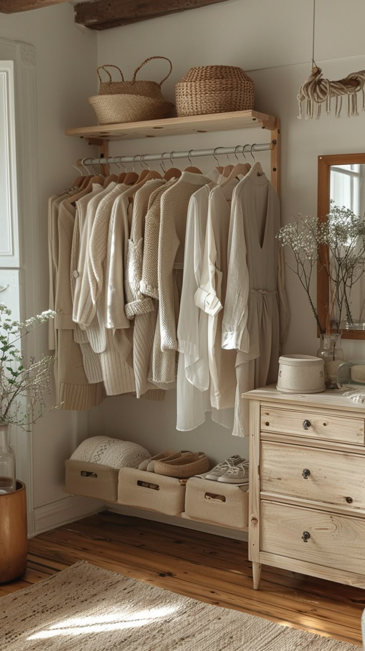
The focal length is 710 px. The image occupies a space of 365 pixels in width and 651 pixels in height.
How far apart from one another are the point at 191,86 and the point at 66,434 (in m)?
1.89

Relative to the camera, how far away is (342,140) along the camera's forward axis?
3.16 meters

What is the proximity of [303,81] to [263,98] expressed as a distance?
0.69 ft

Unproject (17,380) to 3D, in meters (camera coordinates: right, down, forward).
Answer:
(-0.80, 0.26, 3.46)

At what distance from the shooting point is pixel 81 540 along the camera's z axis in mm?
3582

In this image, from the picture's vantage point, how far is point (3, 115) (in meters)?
3.38

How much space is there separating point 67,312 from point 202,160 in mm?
1009

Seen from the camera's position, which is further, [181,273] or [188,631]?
[181,273]

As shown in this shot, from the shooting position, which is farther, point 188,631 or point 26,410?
point 26,410

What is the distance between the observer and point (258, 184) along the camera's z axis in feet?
10.3

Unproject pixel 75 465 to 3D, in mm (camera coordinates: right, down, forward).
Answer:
(-553, 723, 3691)

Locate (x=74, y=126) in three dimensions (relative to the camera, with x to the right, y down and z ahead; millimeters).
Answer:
(-574, -1056, 3779)

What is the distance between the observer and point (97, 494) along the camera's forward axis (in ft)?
11.8

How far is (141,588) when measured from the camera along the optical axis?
300cm

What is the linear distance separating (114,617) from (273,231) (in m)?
1.77

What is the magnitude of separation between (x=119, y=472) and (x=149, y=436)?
0.39 meters

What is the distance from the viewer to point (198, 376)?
3.10m

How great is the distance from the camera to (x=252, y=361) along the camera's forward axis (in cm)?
311

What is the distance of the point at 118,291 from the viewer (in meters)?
3.31

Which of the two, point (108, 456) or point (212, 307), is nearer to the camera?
point (212, 307)

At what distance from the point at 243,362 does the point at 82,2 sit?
6.84ft
